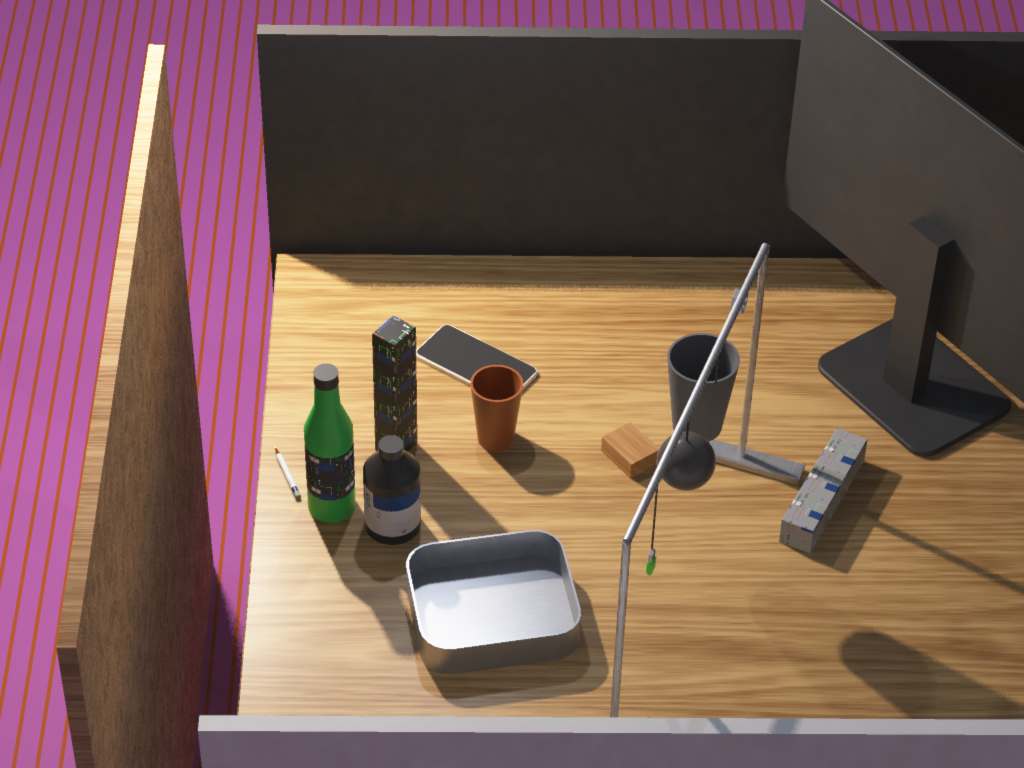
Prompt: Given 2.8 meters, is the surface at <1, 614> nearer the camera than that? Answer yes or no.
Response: No

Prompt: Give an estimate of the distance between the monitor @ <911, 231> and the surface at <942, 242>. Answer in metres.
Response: 0.05

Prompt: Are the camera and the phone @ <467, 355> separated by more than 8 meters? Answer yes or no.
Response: No

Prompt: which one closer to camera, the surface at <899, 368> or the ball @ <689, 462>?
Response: ball @ <689, 462>

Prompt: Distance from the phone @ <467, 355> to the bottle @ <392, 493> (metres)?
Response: 0.35

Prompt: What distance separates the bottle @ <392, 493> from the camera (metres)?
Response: 3.12

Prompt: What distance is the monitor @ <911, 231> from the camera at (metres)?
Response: 3.20

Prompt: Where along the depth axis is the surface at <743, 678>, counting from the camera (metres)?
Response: 3.04

